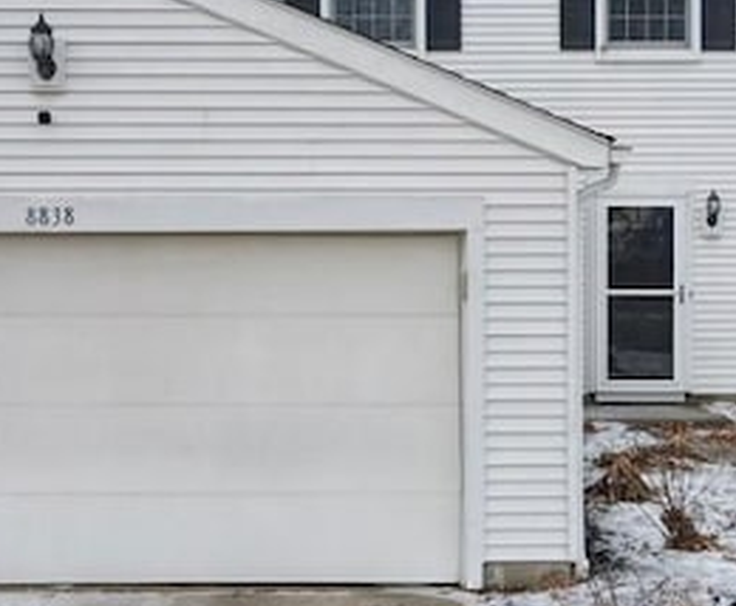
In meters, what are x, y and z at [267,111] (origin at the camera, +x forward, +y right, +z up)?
(7.06, -0.58, 1.10)

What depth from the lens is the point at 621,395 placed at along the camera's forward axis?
41.5 ft

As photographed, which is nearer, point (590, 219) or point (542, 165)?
point (542, 165)

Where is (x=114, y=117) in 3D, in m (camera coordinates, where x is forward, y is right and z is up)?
(7.04, -1.45, 1.07)

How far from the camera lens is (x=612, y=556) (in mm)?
7649

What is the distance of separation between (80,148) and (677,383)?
757 centimetres

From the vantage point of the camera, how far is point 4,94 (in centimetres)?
700

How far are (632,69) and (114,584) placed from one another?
25.2ft

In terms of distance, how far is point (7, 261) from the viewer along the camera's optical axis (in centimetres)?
720

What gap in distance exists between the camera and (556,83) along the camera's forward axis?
1242 cm

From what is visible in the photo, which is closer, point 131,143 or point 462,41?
point 131,143

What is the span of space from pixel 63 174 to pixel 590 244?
22.0 ft

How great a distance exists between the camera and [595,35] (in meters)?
12.4

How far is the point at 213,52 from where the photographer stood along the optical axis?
700cm

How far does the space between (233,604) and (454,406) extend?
1.64 meters

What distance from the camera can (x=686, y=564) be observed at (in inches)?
296

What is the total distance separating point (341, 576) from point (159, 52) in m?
3.17

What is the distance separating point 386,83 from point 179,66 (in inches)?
46.8

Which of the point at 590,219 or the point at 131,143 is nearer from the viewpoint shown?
the point at 131,143

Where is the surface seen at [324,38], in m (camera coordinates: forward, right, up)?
(6.97, -0.25, 1.51)

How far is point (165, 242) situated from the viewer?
7.21 m
